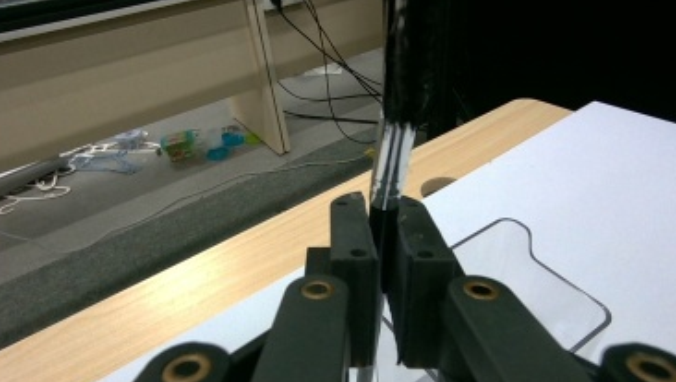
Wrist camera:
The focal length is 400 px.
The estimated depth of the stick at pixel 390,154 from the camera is 8.5 cm.
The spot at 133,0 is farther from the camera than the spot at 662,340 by 55.9 cm.
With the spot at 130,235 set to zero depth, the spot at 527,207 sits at -111.9 cm.
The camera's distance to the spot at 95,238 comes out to 148.2 cm.
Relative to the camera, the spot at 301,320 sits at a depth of 6.4 cm.
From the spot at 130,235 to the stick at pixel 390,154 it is 160.0 cm.
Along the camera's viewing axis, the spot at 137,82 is 136.1 cm out.
